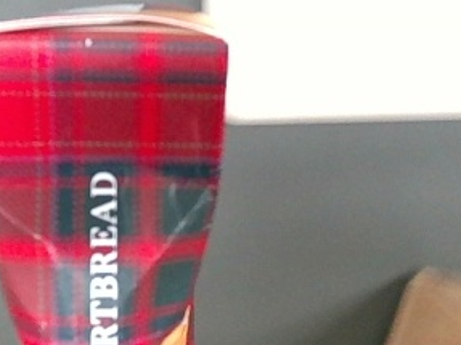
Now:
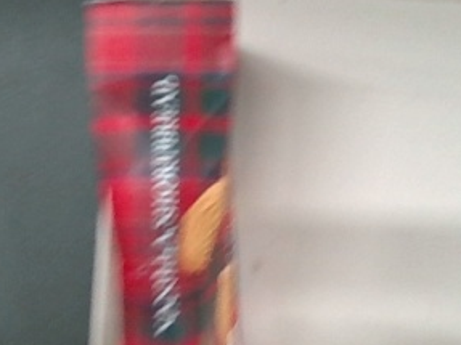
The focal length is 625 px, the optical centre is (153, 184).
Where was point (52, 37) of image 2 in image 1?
out of view
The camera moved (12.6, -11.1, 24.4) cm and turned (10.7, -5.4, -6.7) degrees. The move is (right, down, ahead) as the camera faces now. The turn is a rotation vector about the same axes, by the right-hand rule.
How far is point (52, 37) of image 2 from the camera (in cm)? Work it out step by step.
In image 1: out of view, so can't triangulate
Estimated depth ~ 27.1 cm
